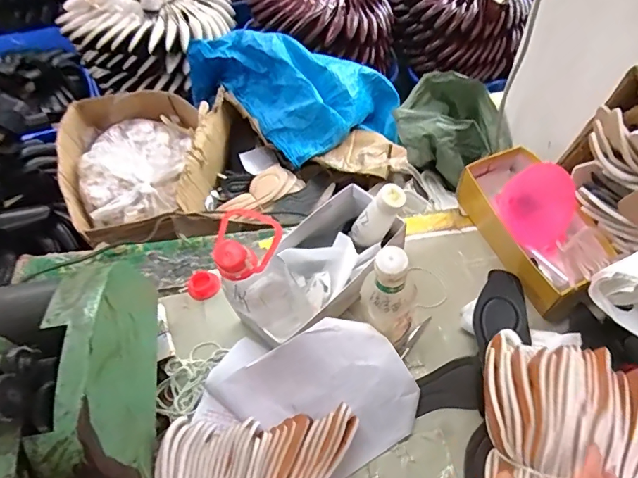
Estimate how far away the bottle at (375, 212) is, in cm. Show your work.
Endpoints: (399, 186), (358, 247)
Actual size ≈ 11.3 cm
Size in pixels = √((399 − 358)² + (247 − 186)²) = 73 px
Focal length ≈ 450 px
Distance from the camera = focal length × actual size / size in pixels = 450 × 11.3 / 73 = 69.7 cm
